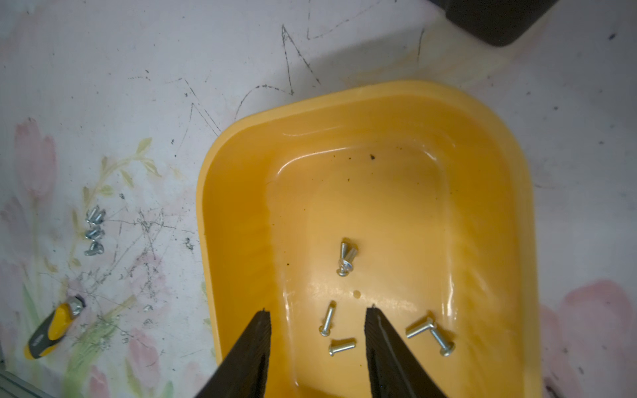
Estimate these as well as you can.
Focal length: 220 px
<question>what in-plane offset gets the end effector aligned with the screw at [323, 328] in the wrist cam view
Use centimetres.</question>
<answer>0.6 right / 8.6 down</answer>
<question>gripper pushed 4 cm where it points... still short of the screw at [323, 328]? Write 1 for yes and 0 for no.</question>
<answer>1</answer>
